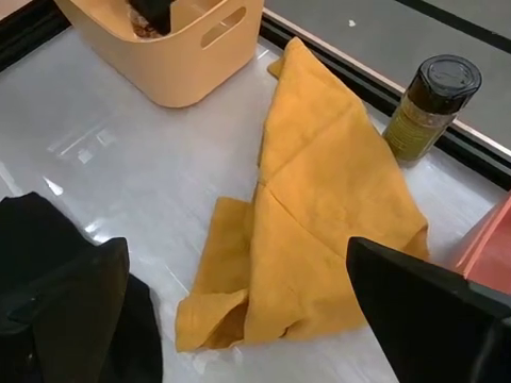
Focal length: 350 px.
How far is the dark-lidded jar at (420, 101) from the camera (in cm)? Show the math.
Physical size ≈ 4.6 cm
Opposite edges: (405, 89), (448, 124)
Apparent size = √((448 − 405)² + (124 − 89)²) = 55 px
Distance = focal length × physical size ÷ apparent size = 350 × 4.6 ÷ 55 = 29.3 cm
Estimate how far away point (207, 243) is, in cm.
33.5
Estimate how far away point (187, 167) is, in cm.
37.9
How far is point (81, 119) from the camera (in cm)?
42.8
